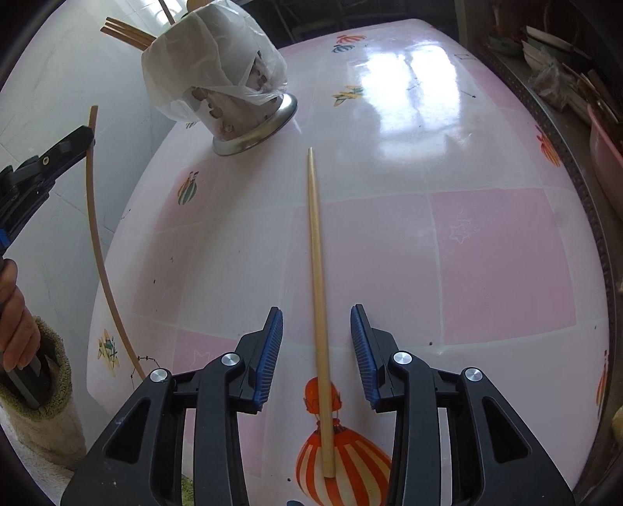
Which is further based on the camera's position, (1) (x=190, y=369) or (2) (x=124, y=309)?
(2) (x=124, y=309)

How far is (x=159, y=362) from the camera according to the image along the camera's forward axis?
0.535 feet

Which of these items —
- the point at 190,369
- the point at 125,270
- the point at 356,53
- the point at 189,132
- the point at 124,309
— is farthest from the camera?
the point at 189,132

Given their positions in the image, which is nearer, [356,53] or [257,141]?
[257,141]

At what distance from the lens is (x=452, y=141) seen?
15.3 centimetres

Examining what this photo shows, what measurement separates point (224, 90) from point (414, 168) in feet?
0.569

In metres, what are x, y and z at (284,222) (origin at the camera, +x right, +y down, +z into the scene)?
(-0.025, -0.025, 0.173)

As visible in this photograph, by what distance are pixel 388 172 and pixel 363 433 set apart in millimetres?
169

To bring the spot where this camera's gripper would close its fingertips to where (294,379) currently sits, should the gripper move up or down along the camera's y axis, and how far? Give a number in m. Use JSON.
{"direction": "down", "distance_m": 0.035}

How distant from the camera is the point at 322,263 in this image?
0.491 feet

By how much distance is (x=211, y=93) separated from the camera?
174 millimetres

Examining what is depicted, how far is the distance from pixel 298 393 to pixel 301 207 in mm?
126

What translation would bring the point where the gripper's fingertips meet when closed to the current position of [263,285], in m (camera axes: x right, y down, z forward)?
(-0.038, -0.017, 0.028)

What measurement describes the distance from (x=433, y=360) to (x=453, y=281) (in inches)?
1.76

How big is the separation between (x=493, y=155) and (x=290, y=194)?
166 millimetres

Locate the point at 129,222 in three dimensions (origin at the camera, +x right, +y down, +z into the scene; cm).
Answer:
(-28.9, -5.2, 28.1)

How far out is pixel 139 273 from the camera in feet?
0.722

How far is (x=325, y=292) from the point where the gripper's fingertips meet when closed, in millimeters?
20

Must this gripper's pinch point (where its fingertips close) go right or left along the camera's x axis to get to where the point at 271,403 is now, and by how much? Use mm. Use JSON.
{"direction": "left", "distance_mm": 30}

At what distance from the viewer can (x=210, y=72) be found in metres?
0.143

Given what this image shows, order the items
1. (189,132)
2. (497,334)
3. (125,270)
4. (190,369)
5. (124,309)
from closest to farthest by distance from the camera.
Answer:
(497,334), (190,369), (124,309), (125,270), (189,132)

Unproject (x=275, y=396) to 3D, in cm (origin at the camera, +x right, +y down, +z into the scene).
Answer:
(-2.5, 8.4, 12.4)

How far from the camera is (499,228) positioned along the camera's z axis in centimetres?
11.7

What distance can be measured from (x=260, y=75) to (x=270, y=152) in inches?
3.28

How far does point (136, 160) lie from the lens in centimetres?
50.7

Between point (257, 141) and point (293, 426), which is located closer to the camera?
point (293, 426)

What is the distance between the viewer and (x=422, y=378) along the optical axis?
0.066 m
